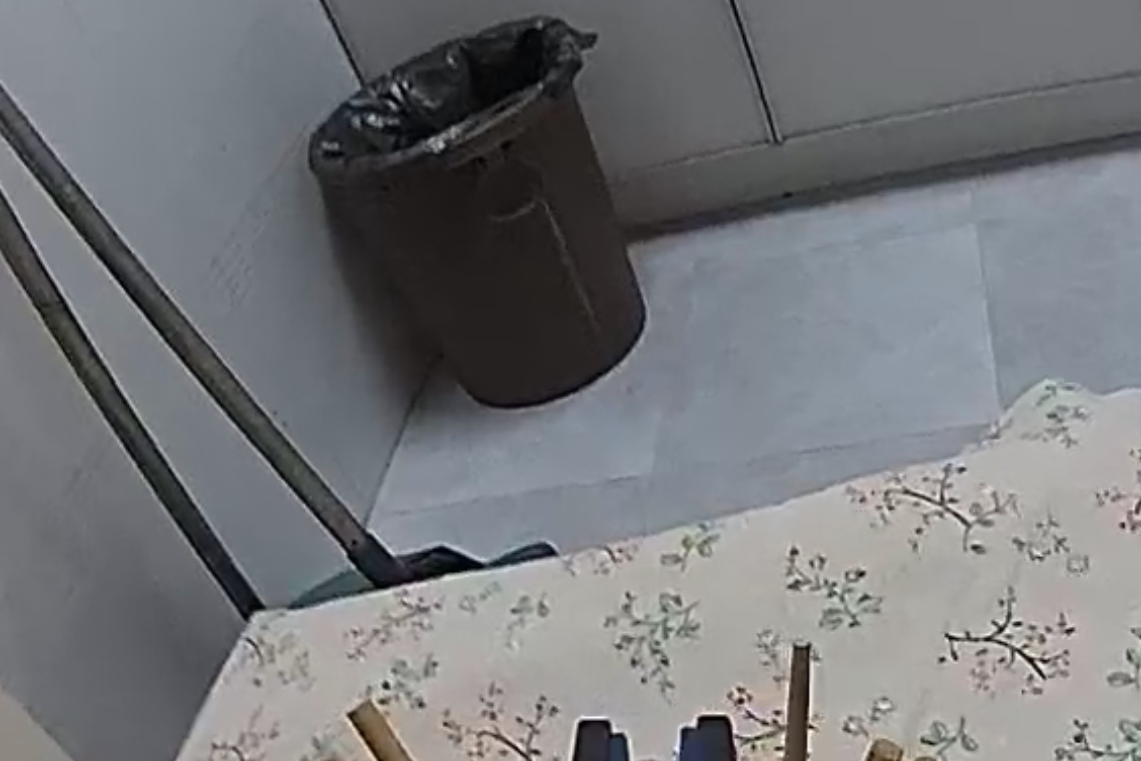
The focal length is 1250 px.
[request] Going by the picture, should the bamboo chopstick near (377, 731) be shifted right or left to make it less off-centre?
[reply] right
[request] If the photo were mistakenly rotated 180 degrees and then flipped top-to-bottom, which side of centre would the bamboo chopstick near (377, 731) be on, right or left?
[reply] right
